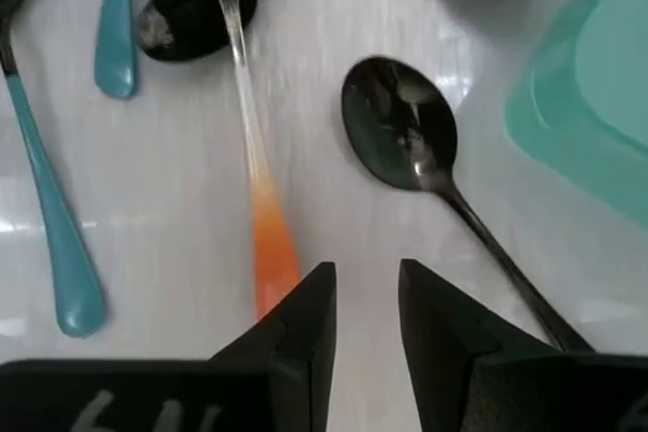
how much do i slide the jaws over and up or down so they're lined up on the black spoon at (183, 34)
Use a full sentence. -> For a straight-on approach to the black spoon at (183, 34), shift the end effector 63mm to the left and 65mm up.
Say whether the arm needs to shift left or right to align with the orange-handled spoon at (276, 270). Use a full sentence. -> Relative to the end effector, the orange-handled spoon at (276, 270) falls on the left.
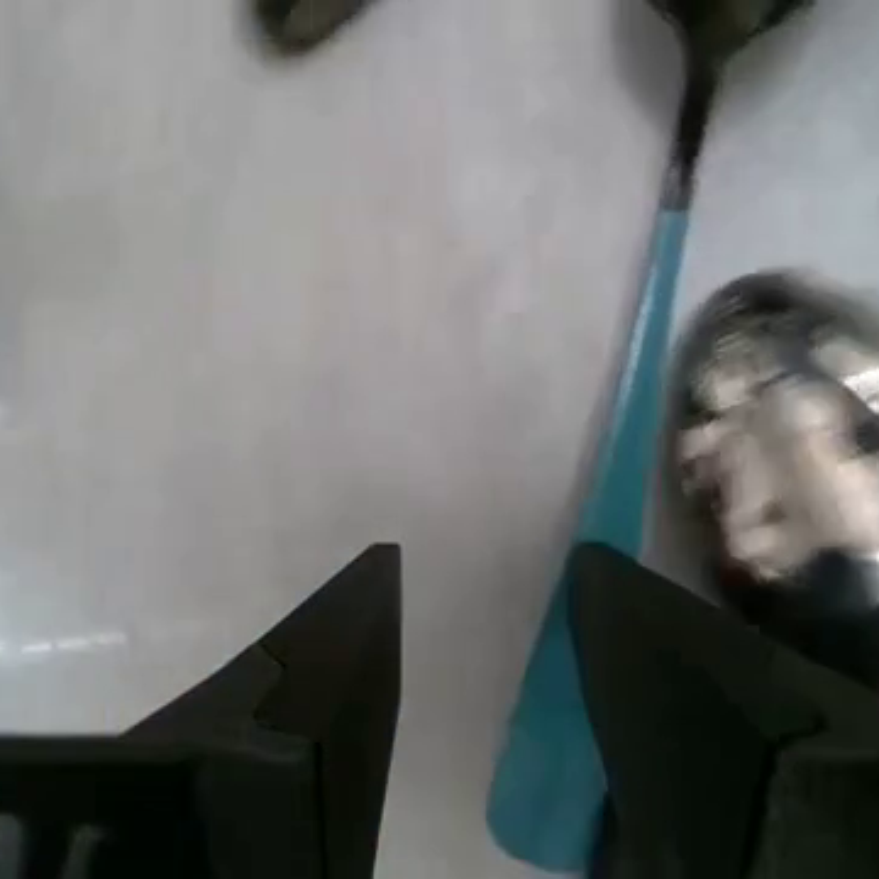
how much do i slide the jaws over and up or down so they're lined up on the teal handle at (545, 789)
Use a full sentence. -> For a straight-on approach to the teal handle at (545, 789), shift the end effector 8mm to the right and 33mm down.
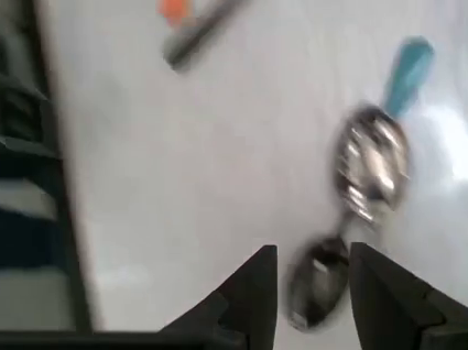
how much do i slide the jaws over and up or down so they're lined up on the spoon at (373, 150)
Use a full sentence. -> For a straight-on approach to the spoon, shift the end effector 46mm to the right and 11mm up.
